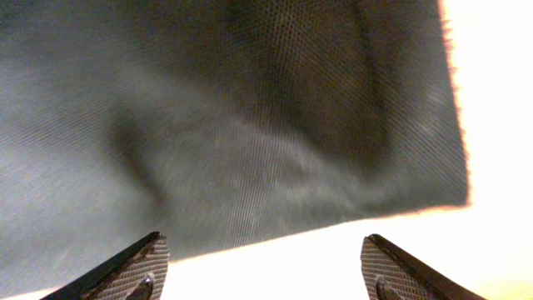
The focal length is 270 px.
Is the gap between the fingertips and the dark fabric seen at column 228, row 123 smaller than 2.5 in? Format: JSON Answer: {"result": true}
